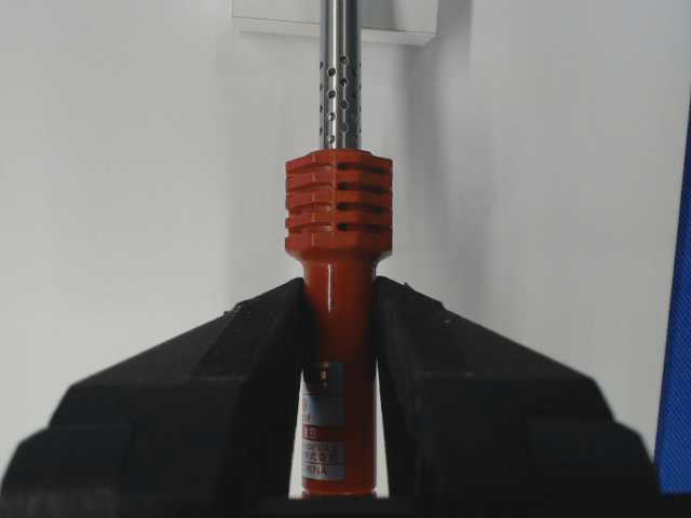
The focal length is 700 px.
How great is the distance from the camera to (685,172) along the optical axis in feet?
0.750

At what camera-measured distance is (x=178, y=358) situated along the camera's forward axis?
0.094 metres

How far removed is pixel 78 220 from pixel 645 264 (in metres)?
0.182

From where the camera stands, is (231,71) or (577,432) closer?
(577,432)

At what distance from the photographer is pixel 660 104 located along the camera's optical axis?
22.4 centimetres

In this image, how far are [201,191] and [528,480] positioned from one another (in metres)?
0.163

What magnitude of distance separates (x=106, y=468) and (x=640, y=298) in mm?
205

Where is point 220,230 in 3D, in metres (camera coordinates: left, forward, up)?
(0.037, 0.217, 0.012)

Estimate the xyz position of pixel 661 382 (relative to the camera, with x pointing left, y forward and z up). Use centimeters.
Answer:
(-10.9, 23.8, -3.9)

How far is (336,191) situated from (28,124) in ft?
0.368

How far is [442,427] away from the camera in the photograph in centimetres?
7.6

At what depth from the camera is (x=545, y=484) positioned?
7.1cm

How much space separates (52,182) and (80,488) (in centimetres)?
16.3

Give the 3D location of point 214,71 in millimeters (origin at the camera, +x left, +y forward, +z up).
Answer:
(38, 211, 59)

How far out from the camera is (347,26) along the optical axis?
15.9cm

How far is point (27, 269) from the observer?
0.702 feet

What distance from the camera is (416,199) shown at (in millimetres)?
222

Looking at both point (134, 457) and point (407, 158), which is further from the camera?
point (407, 158)

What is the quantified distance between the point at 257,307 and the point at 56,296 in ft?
0.380

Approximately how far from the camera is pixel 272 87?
213 mm

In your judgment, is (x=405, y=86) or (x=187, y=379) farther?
(x=405, y=86)
